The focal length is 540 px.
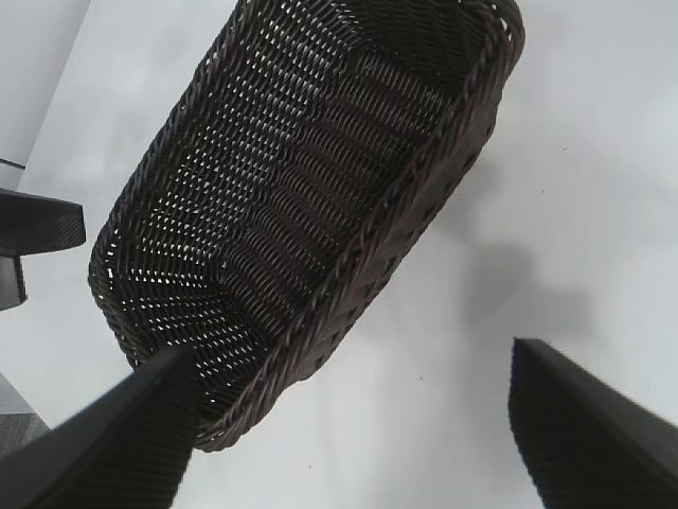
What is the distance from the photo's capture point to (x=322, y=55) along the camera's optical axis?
0.359 metres

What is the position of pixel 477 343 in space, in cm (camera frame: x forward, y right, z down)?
(27.9, 7.0, 5.1)

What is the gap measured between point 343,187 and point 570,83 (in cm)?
13.9

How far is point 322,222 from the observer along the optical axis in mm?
344

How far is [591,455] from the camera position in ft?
0.285

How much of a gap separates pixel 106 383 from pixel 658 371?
37.3 centimetres

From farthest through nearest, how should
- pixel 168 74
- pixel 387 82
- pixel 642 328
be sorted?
pixel 168 74 > pixel 387 82 > pixel 642 328

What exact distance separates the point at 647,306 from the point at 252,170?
0.806 feet

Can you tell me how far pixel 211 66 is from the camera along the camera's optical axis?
0.322m

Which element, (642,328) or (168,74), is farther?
(168,74)

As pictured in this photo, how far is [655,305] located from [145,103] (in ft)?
1.363

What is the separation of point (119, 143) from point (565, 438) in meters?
0.467

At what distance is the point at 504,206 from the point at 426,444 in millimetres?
130

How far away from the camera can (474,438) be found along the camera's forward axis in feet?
0.881

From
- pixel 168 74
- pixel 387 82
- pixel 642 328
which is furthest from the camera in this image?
pixel 168 74

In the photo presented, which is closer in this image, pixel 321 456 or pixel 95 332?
pixel 321 456

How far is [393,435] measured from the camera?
28.9 cm

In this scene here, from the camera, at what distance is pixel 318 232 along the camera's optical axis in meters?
0.343

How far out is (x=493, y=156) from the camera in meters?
0.298

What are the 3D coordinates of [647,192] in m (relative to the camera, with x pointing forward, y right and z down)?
(0.256, 0.143, -0.023)

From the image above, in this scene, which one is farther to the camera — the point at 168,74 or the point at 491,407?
the point at 168,74

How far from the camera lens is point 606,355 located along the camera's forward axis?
0.814ft

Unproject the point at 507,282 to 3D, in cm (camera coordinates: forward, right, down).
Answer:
(27.8, 8.5, 2.1)
